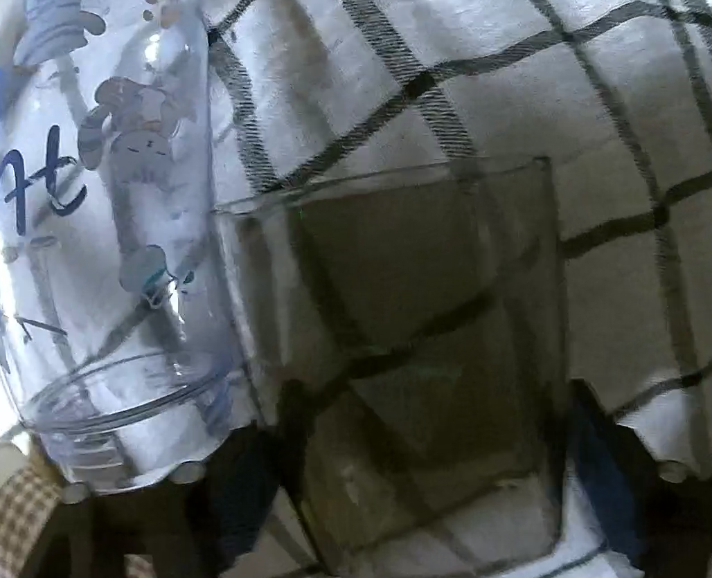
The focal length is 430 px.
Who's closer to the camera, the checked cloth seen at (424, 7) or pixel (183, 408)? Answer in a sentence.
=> The checked cloth seen at (424, 7) and pixel (183, 408) differ in depth, and the closer of them is the checked cloth seen at (424, 7).
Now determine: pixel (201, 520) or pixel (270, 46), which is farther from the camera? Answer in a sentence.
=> From the camera's viewpoint, the farther of pixel (201, 520) and pixel (270, 46) is pixel (270, 46).
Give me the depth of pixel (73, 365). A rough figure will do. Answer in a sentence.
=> The distance from the camera to pixel (73, 365) is 0.14 metres.
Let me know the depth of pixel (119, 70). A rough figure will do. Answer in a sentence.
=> In camera coordinates, pixel (119, 70) has a depth of 0.12 metres.
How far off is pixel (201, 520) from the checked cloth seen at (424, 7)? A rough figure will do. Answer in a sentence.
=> The direct distance between the checked cloth seen at (424, 7) and pixel (201, 520) works out to 0.14 metres.
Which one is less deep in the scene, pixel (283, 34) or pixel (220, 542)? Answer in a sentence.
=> Looking at pixel (283, 34) and pixel (220, 542), the camera sits closer to pixel (220, 542).
